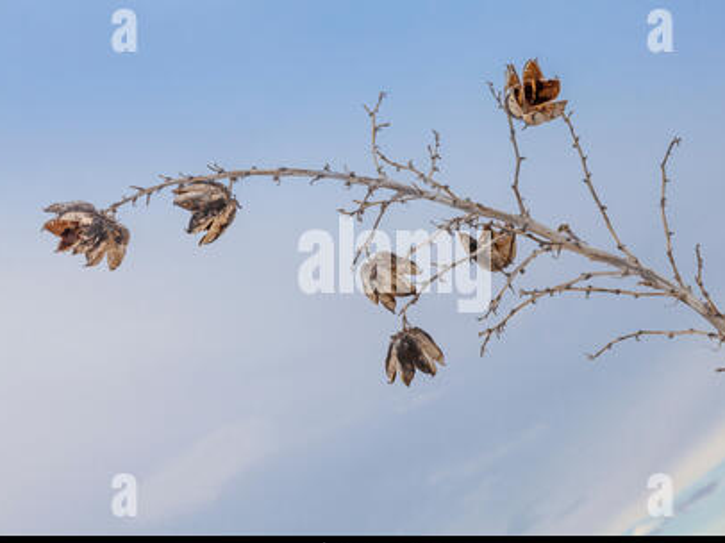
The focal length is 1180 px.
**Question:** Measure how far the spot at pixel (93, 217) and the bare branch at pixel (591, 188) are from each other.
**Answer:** approx. 25.4 cm

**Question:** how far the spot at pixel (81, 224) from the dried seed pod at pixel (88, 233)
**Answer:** approx. 0.6 cm

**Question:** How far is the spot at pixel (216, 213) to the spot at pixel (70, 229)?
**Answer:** approx. 7.8 cm

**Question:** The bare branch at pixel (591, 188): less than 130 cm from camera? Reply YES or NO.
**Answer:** YES

